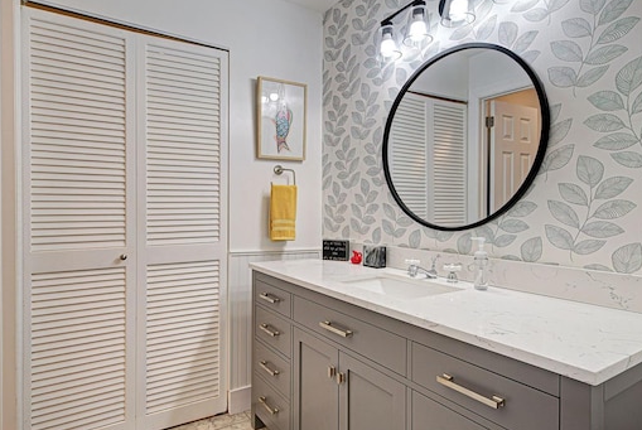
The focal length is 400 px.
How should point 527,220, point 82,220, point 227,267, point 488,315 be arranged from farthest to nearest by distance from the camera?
point 227,267, point 82,220, point 527,220, point 488,315

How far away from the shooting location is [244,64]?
2.32 meters

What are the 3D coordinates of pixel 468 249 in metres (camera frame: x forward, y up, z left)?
(1.76, -0.15, -0.64)

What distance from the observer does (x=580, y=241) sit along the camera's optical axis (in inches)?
55.0

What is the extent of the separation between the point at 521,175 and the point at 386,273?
75 cm

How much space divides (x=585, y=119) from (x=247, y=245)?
5.62 feet

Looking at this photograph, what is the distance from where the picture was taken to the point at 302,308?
5.64 feet

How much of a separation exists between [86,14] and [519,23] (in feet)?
6.30

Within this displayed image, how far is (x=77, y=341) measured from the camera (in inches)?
73.5

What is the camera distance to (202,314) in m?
2.21

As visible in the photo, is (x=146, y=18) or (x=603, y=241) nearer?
(x=603, y=241)

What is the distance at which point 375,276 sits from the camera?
1925 millimetres

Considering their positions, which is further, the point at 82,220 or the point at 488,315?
the point at 82,220

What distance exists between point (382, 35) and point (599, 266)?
1.45m

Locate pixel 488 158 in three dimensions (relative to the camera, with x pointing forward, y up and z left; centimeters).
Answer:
(169, 24, -70)

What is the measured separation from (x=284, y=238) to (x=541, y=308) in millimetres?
1427

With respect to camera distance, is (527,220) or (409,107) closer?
(527,220)

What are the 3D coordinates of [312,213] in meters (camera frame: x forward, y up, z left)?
(2.61, 0.01, 0.06)

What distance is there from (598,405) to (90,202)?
6.67 ft

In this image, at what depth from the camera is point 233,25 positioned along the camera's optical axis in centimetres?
229

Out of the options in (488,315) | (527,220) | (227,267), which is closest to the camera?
(488,315)

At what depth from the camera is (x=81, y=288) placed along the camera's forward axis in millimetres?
1871

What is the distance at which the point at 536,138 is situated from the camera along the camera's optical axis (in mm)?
1498
